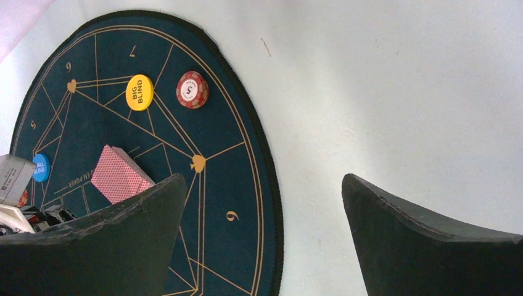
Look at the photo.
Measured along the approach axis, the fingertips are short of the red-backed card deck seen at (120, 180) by 0.12m.
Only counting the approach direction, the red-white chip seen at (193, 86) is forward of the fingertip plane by 0.18m.
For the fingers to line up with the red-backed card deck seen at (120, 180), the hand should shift 0.20m left.
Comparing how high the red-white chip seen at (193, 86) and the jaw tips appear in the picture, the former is higher.
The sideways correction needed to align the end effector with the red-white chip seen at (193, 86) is 0.08m left.
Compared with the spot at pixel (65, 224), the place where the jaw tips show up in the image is higher.
